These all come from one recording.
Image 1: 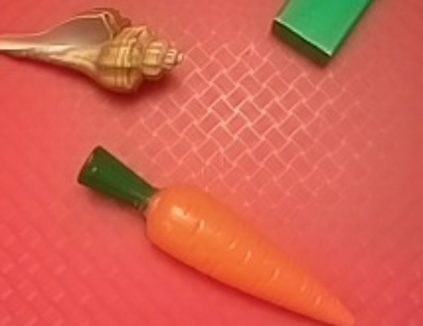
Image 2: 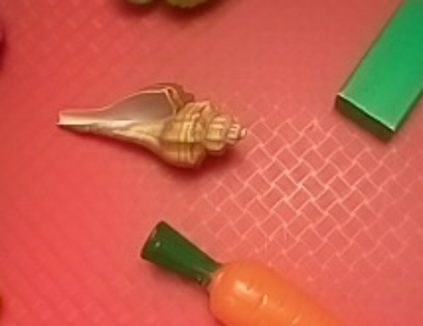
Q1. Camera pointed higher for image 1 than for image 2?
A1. no

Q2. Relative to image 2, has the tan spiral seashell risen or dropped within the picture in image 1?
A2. risen

